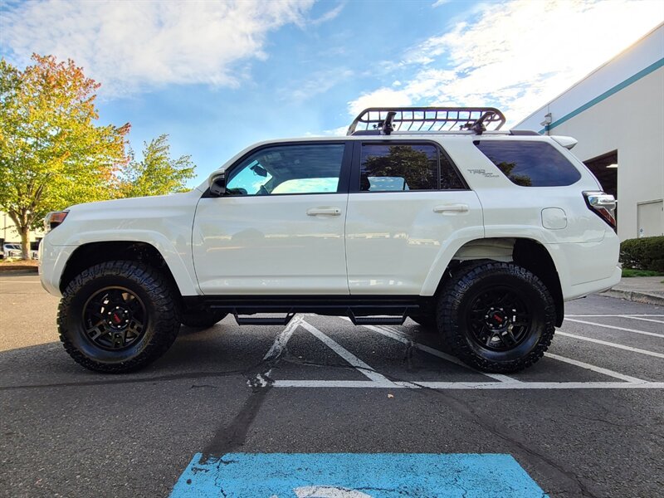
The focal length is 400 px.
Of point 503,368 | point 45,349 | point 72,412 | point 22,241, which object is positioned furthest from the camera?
point 22,241

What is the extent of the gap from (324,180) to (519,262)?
2022mm

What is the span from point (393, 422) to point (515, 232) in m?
1.89

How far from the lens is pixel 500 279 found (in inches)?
132

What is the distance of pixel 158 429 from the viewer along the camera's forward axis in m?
2.45

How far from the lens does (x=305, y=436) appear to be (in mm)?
2363

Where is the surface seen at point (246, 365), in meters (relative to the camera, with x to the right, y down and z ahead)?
(-0.81, 1.09, 3.72)

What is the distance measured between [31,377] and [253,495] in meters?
2.72

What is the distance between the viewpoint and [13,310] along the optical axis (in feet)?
22.7

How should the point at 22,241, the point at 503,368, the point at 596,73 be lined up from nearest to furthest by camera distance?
the point at 503,368
the point at 596,73
the point at 22,241

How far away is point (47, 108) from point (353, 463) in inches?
892

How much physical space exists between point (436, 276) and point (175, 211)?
2360mm

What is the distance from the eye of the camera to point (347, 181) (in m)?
3.60

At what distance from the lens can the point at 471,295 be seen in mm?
3357

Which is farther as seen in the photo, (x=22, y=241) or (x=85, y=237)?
(x=22, y=241)

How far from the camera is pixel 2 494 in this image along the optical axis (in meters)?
1.83

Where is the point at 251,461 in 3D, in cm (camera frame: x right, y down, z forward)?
(-43, 112, 209)

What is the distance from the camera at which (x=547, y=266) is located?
359cm

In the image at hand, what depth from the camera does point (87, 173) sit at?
67.1 ft

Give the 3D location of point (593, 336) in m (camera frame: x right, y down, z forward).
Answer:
(3.26, 1.10, 4.96)

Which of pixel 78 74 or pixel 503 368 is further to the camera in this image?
pixel 78 74

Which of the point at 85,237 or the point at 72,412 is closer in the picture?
the point at 72,412

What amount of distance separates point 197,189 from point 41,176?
64.5 ft
